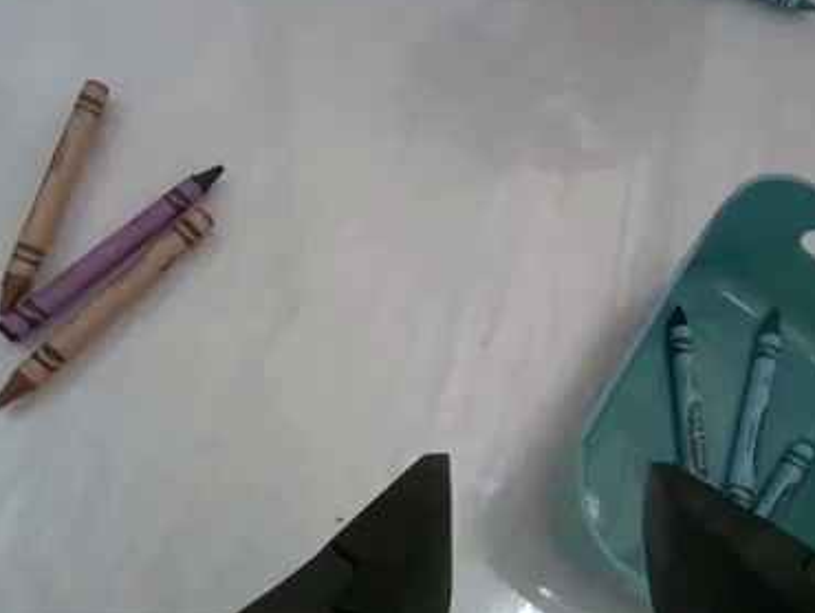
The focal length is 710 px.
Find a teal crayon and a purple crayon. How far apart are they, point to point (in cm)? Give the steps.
Teal crayon: at (767, 347), depth ≈ 28.8 cm
Purple crayon: at (58, 294), depth ≈ 23.1 cm
Difference in the image plane ≈ 25.6 cm
Depth difference = 28.8 − 23.1 = 5.7 cm
Distance = √(difference in the image plane² + depth difference²) = √(25.6² + 5.7²) = 26.2 cm
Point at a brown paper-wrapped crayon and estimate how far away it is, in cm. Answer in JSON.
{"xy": [190, 232], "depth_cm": 25.0}
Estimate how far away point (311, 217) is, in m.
0.27
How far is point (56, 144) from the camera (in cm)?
25.3
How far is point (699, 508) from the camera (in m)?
0.09
